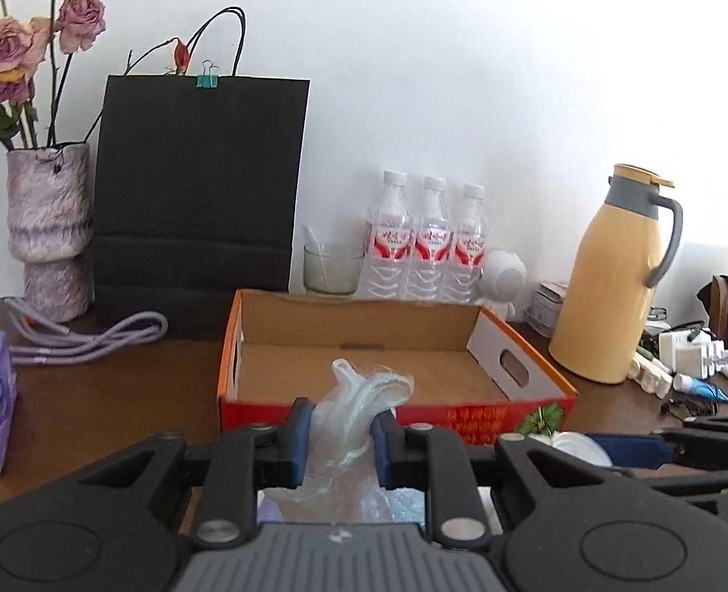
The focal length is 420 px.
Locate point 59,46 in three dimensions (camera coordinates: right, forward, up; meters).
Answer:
(-0.339, 0.315, 0.287)

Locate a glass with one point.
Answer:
[333,269]

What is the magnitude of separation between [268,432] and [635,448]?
0.197m

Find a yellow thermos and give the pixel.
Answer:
(619, 278)

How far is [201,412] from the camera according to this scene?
1.206 ft

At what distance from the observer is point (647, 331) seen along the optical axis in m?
0.675

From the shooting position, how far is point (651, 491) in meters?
0.060

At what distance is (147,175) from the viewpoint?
42.8cm

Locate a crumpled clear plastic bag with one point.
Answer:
[361, 395]

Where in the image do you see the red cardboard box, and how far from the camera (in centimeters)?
(512, 373), 47.6 centimeters

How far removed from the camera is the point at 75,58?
0.426 meters

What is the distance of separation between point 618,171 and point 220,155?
53.3 centimetres

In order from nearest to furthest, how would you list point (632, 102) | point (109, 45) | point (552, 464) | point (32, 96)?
point (552, 464) < point (32, 96) < point (109, 45) < point (632, 102)

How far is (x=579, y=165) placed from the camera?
659mm

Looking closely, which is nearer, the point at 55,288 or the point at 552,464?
the point at 552,464

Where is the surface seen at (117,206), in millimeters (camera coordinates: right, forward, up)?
(-291, 429, 109)

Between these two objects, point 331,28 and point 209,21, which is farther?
point 331,28

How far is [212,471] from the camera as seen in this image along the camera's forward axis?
75mm

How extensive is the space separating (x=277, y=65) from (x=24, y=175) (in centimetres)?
36.6

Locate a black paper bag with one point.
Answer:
[204,182]

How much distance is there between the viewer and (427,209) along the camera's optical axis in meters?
0.592

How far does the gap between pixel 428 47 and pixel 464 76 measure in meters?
0.070
